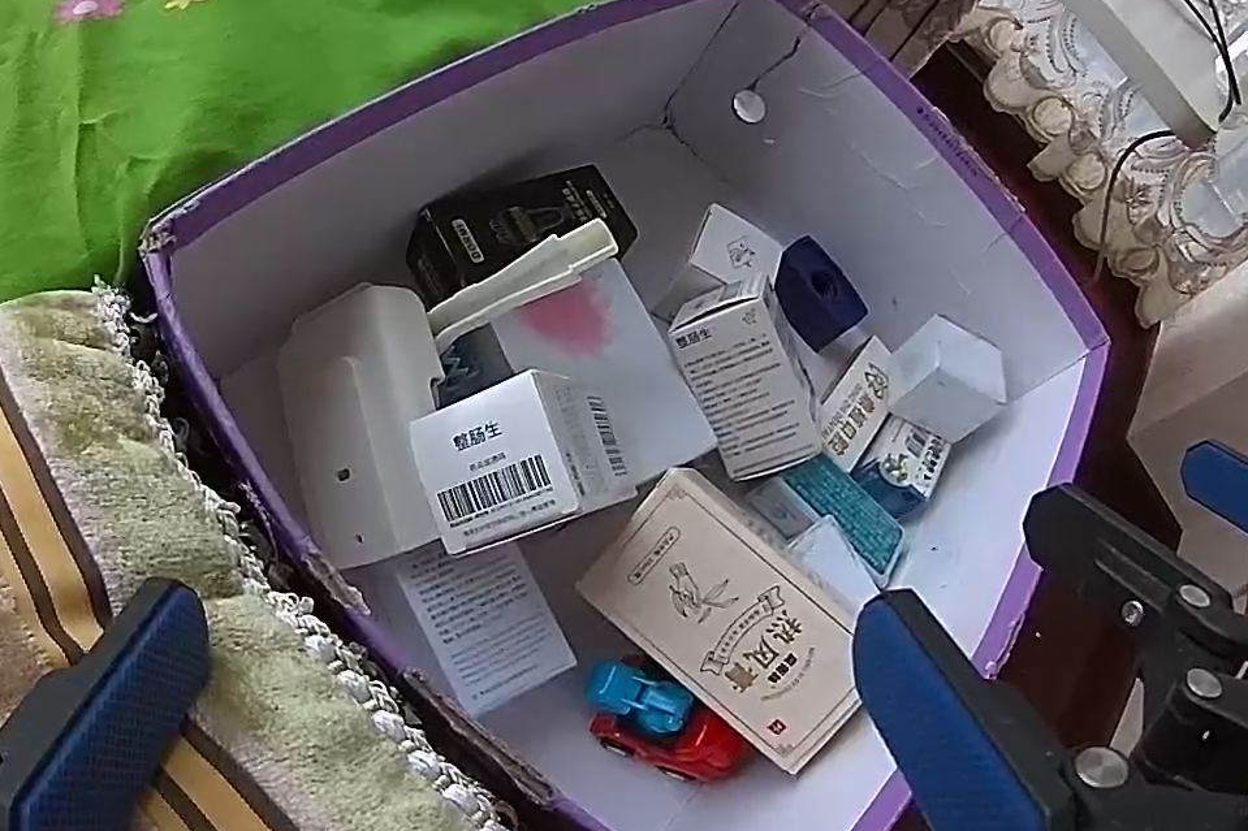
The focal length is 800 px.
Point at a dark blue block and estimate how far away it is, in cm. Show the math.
Pixel: (819, 288)
Edges: (782, 252), (844, 336)
Size in the image = sqrt((844 - 782)^2 + (336 - 252)^2) = 104 px
Physical size: about 5.0 cm
Distance = focal length * physical size / size in the image = 800 * 5.0 / 104 = 38.5 cm
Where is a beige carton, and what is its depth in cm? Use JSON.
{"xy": [732, 633], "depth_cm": 23.4}
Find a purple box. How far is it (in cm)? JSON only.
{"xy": [1046, 294], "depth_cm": 31.2}
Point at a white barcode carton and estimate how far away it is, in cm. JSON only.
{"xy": [509, 458], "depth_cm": 20.5}
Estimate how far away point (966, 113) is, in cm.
143.3
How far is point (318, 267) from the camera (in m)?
0.268
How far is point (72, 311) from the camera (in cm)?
16.0
